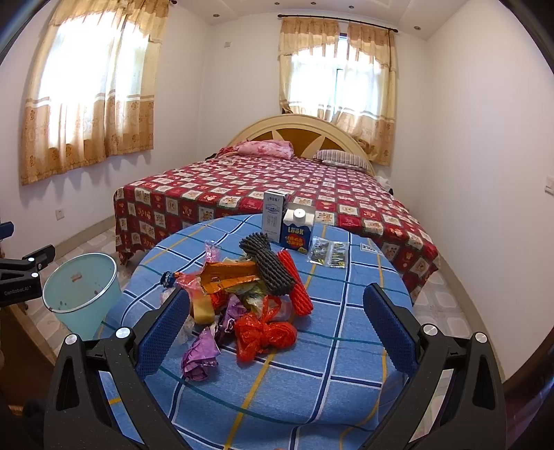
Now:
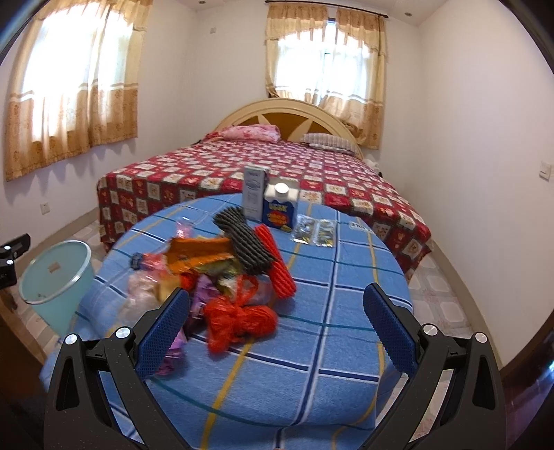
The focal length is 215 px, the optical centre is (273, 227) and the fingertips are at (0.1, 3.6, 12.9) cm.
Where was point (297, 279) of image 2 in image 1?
[313, 298]
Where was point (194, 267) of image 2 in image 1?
[225, 288]
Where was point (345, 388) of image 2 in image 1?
[352, 392]
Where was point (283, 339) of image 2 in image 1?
[301, 351]
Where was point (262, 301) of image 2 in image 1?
[284, 318]
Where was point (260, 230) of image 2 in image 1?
[282, 255]
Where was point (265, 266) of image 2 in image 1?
[288, 288]
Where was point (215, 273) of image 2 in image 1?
[243, 293]
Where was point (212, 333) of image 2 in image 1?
[241, 345]
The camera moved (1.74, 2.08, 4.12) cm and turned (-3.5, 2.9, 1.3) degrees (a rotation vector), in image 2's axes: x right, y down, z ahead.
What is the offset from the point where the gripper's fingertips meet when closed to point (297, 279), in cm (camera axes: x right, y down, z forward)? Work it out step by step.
Match in image 1: (313, 298)
Lens distortion: small
Without the rotation = (313, 298) rotated by (3.5, -2.9, -1.3) degrees = (303, 282)
Shift in x = 303 - 297 = 6 px, too small to triangulate
Estimated depth: about 34.6 cm
Right of the camera: about 3.9 cm
Down from the camera: about 8.6 cm
From the fingertips = (right, down, depth) - fingertips = (3.9, 8.6, 34.6) - (0.1, 3.6, 12.9) = (3.8, 5.0, 21.7) cm
Would the fingertips close on that exact spot? no
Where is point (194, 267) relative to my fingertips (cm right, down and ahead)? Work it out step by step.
Match in image 1: (225, 288)
Lens distortion: too large to triangulate
Estimated depth: about 24.6 cm
Right of the camera: about -9.8 cm
Down from the camera: about 4.9 cm
From the fingertips = (right, down, depth) - fingertips = (-9.8, 4.9, 24.6) - (0.1, 3.6, 12.9) = (-9.9, 1.3, 11.7) cm
Would the fingertips close on that exact spot? no
